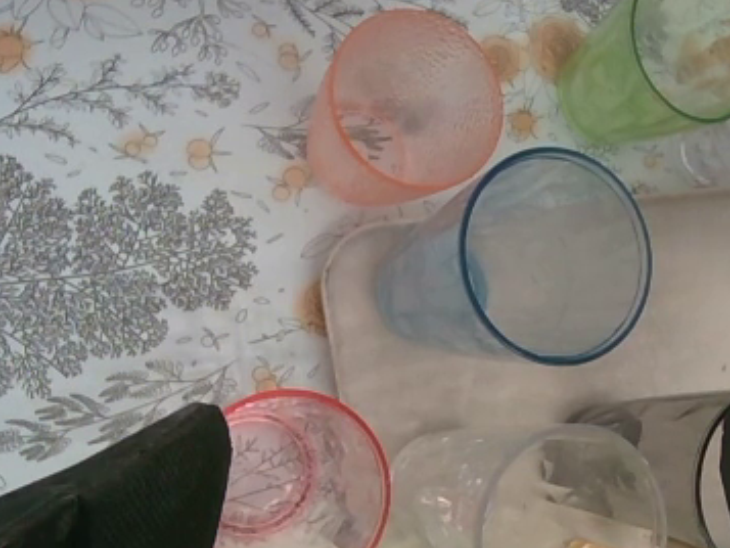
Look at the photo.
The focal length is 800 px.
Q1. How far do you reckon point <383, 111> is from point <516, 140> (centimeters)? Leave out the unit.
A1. 8.2

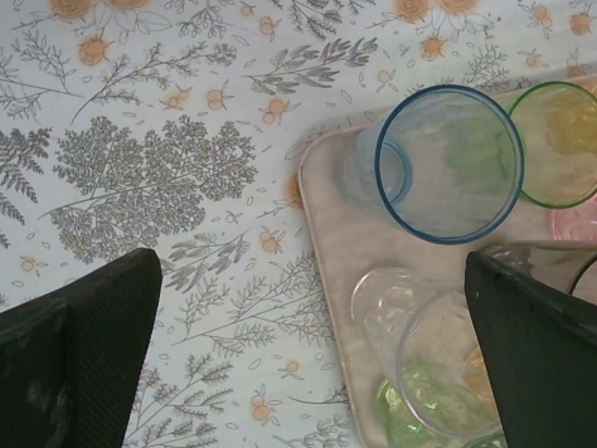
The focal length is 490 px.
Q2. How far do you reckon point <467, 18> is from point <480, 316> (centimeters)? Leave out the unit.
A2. 33.9

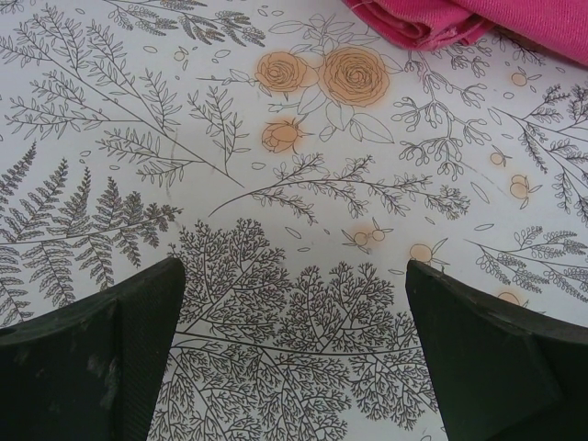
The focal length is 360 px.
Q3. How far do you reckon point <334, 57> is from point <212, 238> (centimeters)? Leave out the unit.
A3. 12.3

